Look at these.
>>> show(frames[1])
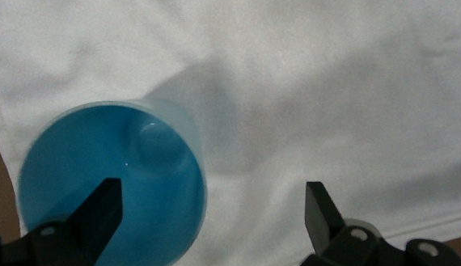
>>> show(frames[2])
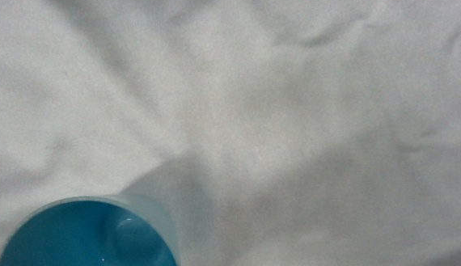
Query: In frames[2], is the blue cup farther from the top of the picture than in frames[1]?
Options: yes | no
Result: yes
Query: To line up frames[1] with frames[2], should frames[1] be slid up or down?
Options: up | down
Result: down
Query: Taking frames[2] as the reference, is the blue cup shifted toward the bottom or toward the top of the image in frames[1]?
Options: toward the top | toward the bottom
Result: toward the top
